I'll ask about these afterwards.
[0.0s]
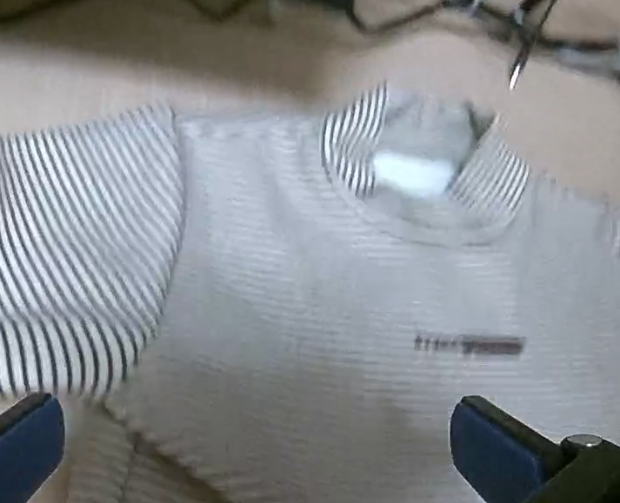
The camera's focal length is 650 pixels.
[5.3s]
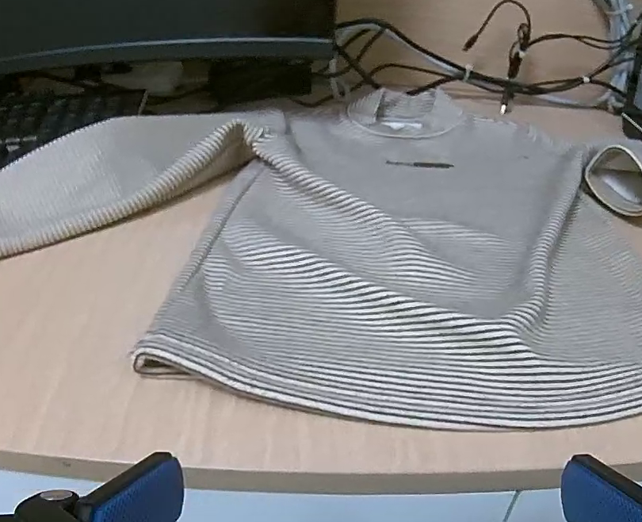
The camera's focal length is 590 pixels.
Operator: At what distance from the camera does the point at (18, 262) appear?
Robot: 36.6cm
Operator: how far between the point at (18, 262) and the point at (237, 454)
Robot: 22.2cm
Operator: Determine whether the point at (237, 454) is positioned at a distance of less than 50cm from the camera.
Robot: yes
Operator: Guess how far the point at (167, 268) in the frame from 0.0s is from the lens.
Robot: 21.5cm
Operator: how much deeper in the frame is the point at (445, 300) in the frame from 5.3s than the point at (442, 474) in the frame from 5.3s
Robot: 7.2cm
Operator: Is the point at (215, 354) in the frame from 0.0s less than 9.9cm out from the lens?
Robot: no
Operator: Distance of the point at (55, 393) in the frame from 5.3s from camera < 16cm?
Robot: no
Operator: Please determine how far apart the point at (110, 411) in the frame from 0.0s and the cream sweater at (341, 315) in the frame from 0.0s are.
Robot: 8.9cm
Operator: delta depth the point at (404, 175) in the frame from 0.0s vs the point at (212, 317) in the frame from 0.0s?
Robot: 9.2cm
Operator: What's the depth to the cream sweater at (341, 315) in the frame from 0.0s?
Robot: 23.2cm
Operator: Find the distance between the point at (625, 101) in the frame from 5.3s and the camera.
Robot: 61.6cm
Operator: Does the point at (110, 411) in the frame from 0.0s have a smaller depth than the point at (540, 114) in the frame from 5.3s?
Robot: yes
